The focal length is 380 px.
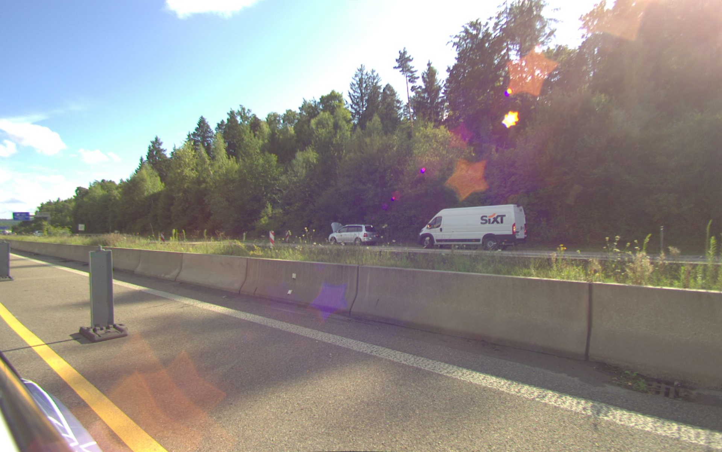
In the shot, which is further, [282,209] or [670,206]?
[282,209]

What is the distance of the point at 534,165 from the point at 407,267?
21.4 meters

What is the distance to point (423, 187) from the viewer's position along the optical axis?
93.7 feet

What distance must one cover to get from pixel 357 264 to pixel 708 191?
904 inches

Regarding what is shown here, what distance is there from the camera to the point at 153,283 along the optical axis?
10.6 meters

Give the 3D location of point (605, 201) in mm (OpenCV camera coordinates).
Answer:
(15399, -1378, 23080)

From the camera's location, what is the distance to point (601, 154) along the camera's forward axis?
2231cm

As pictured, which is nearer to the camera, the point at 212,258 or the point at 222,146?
the point at 212,258

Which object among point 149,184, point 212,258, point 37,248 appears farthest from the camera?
point 149,184

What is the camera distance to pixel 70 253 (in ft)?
67.1

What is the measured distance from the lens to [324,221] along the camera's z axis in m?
36.3

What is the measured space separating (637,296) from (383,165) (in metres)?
28.7

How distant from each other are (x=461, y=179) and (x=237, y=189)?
31.5 metres

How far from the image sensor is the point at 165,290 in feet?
31.1

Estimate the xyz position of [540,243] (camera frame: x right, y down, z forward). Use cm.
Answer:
(1202, 122, 2438)

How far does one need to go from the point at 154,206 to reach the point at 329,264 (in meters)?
78.6

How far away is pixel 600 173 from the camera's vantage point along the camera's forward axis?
71.5ft

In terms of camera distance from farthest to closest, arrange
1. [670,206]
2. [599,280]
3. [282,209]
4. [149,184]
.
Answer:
[149,184]
[282,209]
[670,206]
[599,280]

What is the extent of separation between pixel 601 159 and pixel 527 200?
4836 mm

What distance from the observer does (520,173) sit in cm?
2460

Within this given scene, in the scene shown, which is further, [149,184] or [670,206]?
[149,184]

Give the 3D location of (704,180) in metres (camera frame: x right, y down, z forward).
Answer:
(18.73, -2.31, 20.13)

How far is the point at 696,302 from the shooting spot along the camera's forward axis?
141 inches
